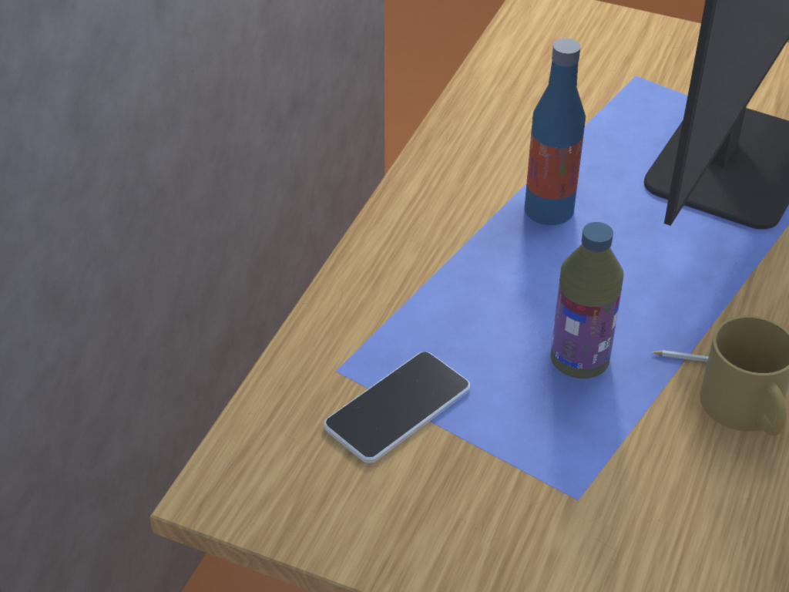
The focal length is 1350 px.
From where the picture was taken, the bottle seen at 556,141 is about 1.52 m away.
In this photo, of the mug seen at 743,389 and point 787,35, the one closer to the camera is the mug seen at 743,389.
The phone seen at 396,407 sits 1.38 m from the camera.
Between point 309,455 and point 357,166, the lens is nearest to point 309,455.
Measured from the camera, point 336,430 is 1.36 m away.
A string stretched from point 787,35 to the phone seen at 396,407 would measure 0.73 m.
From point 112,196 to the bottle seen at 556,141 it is 0.50 m.
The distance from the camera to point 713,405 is 1.37 m.
